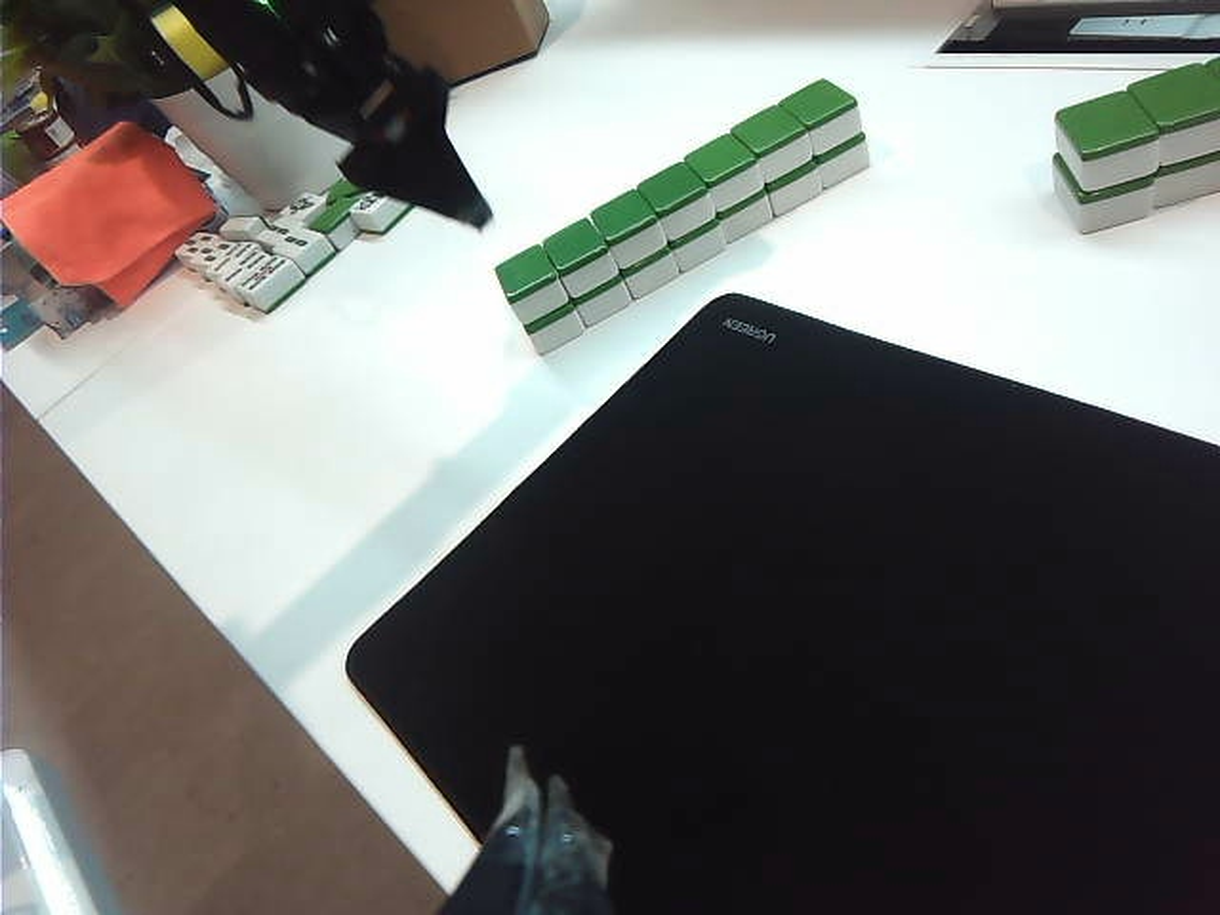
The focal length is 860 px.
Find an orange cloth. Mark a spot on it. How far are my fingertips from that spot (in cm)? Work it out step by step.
Where the fingertips would meet: at (540, 792), depth ≈ 9.6 cm
Orange cloth: at (105, 201), depth ≈ 79.5 cm
Forward = object depth − fingertip depth = 79.5 − 9.6 = 69.9 cm
Right of the fingertips ≈ -46.2 cm
Down from the fingertips ≈ -26.9 cm
Straight-line distance = √(forward² + right² + down²) = √(69.9² + (-46.2)² + (-26.9)²) = 88.0 cm
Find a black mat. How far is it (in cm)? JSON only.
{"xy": [820, 610], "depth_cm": 33.8}
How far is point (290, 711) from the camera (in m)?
0.416
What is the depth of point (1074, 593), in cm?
30.5
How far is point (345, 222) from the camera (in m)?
0.737
